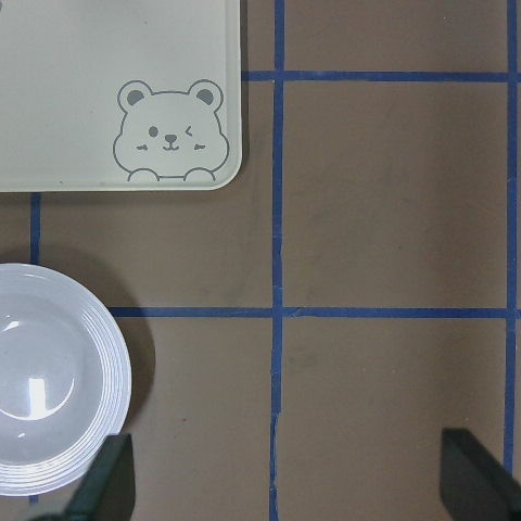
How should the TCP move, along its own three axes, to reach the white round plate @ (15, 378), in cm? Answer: 24.4 cm to the left, 9.8 cm down, 33.5 cm forward.
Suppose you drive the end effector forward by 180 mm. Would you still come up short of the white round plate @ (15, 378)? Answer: Yep.
